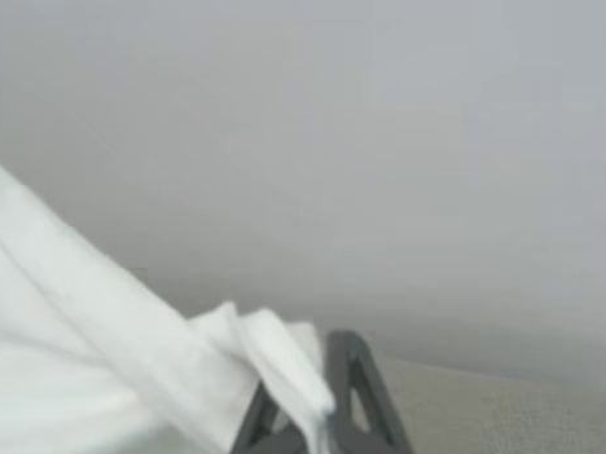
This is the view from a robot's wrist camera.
Q1. i need the depth for the spot at pixel (488, 327)
A1. 25.0 in.

Q2. I'm trying to figure out if the spot at pixel (325, 14) or the spot at pixel (508, 298) is closer to the camera. Which?
A2. The spot at pixel (325, 14).

Q3. the depth at the spot at pixel (200, 194)?
A3. 22.7 in.

Q4. nearer the camera? the spot at pixel (257, 25) or the spot at pixel (438, 229)
A4. The spot at pixel (257, 25).

Q5. What is the Euclidean distance between the spot at pixel (282, 110) and the spot at pixel (488, 327)?
A5. 12.1 in.

